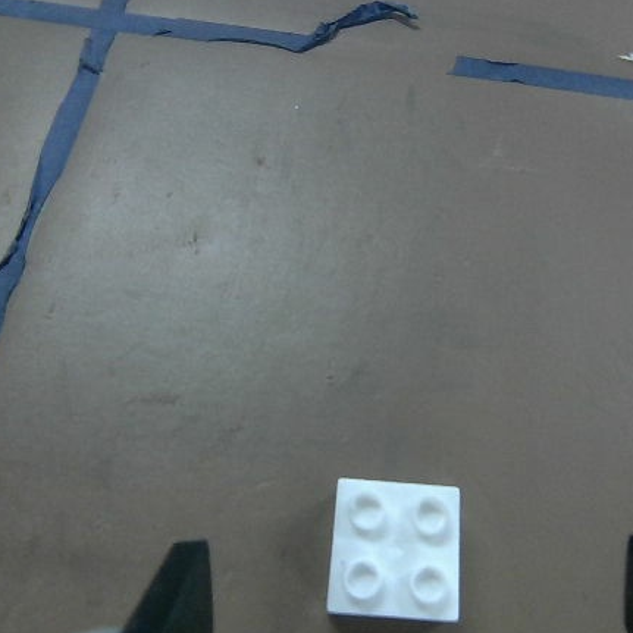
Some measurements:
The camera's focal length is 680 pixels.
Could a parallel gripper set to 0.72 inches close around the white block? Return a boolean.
False
